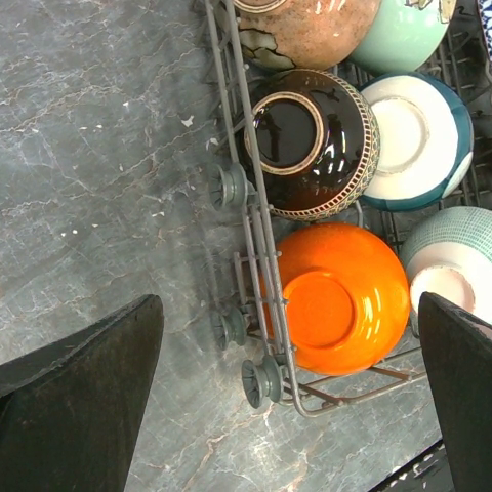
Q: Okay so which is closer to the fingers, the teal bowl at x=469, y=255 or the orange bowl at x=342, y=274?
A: the orange bowl
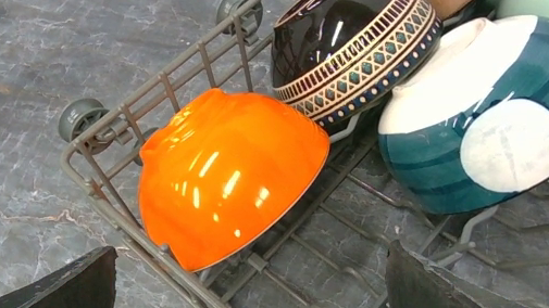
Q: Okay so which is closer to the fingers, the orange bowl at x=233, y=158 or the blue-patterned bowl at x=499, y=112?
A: the orange bowl
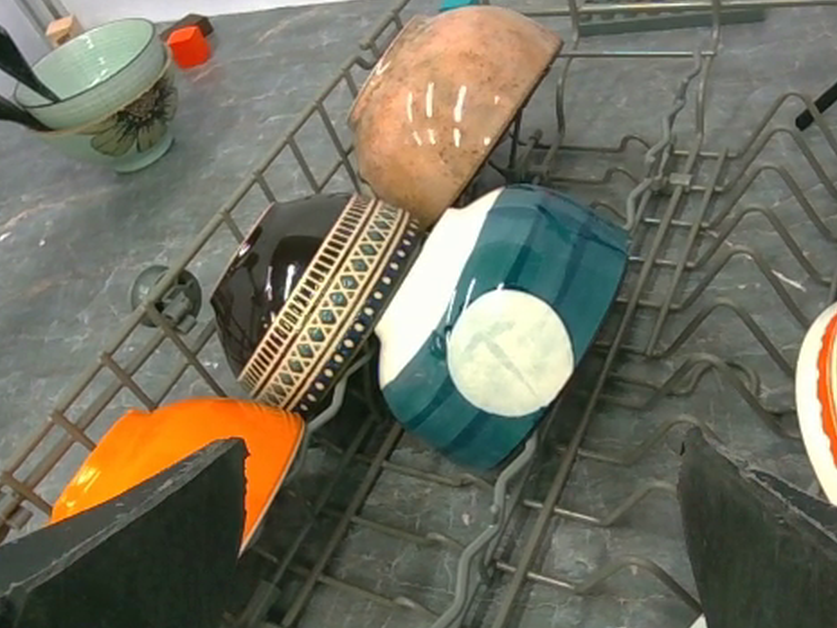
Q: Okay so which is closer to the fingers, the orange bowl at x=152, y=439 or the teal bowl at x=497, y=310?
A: the teal bowl
